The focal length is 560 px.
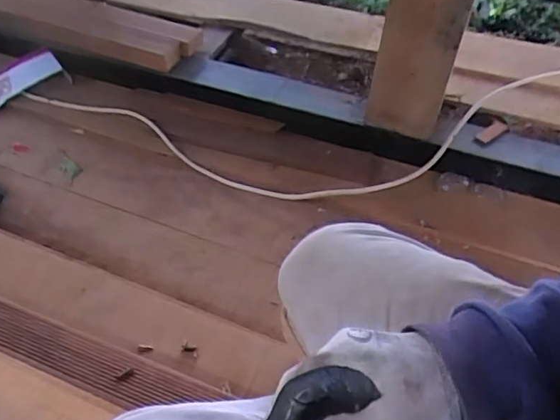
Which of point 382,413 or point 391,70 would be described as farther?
point 391,70

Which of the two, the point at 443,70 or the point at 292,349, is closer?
the point at 292,349

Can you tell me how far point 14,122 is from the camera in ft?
4.189

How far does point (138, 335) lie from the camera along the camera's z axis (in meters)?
0.773

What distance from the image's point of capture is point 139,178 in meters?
1.161

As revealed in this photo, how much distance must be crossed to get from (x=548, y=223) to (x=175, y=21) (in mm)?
969

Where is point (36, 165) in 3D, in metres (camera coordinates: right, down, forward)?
(-0.517, -0.094, 1.169)

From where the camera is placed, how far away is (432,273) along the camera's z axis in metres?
0.497

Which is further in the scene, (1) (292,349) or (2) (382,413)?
(1) (292,349)

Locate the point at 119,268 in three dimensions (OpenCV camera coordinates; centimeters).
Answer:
(-29.0, 10.4, 99.9)

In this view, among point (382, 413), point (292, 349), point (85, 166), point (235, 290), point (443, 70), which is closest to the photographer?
point (382, 413)

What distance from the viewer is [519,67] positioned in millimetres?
1303

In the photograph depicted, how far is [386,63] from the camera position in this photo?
3.428 ft

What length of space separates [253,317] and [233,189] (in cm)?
30.4

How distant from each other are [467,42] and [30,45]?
1.101 metres

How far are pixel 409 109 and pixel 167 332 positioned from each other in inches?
26.60

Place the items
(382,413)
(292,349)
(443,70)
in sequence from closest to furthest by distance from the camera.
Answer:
1. (382,413)
2. (292,349)
3. (443,70)

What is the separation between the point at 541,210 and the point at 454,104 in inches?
10.95

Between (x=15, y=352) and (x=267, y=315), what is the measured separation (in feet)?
1.280

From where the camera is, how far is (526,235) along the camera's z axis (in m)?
1.091

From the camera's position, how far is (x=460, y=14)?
0.961 meters

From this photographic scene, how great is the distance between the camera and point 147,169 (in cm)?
118.2

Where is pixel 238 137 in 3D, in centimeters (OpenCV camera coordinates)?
(-8.9, -15.6, 119.1)
